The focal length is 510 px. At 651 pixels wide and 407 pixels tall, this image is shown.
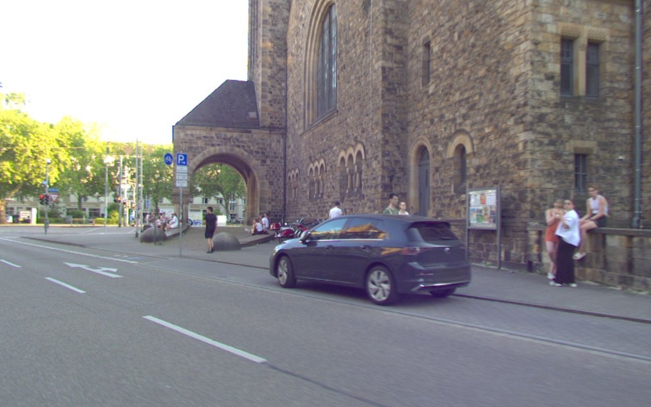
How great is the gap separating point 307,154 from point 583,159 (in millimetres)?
16961

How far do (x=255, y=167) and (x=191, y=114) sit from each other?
5.26 meters

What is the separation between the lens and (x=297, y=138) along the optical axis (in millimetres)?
30600

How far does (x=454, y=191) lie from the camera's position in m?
15.4

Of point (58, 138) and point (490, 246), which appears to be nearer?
point (490, 246)

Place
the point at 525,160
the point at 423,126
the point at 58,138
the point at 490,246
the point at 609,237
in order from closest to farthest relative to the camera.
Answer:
the point at 609,237 < the point at 525,160 < the point at 490,246 < the point at 423,126 < the point at 58,138

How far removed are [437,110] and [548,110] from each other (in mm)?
4472

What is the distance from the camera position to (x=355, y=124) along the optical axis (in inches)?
818

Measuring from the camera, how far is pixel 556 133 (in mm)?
12448

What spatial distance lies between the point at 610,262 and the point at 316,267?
5.65 metres

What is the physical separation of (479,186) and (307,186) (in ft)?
48.4

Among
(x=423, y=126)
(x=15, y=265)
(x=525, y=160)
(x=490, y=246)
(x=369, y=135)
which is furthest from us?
(x=369, y=135)

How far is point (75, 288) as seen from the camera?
1027cm

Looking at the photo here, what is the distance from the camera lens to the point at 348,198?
846 inches

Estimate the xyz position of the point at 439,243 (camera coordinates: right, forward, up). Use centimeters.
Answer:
(178, 805, -61)

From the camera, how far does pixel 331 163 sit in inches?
936

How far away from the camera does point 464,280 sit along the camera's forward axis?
826cm

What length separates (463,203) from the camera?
14781 mm

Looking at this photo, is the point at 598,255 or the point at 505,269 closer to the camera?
the point at 598,255

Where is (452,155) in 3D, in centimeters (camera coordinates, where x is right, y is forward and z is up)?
(386, 1557, 144)

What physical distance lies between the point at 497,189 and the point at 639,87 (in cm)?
432

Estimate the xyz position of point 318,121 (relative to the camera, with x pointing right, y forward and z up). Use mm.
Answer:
(-341, 26739, 4167)

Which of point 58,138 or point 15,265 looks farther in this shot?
point 58,138
